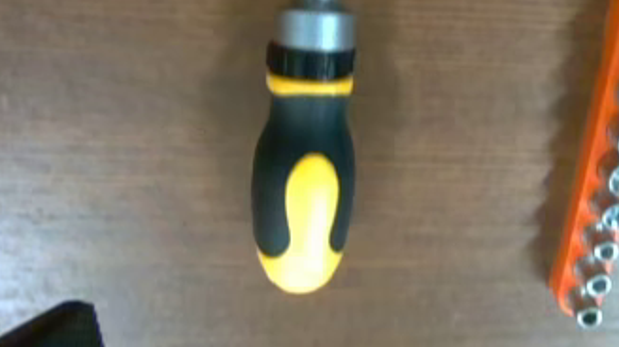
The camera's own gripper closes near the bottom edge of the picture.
Operator: Is the gripper going to be short of the screwdriver near (304, 148) even after moving 20 cm in the direction it points?
Robot: no
Operator: Sideways move to line up with the screwdriver near (304, 148), please.
Robot: left: 2.4 cm
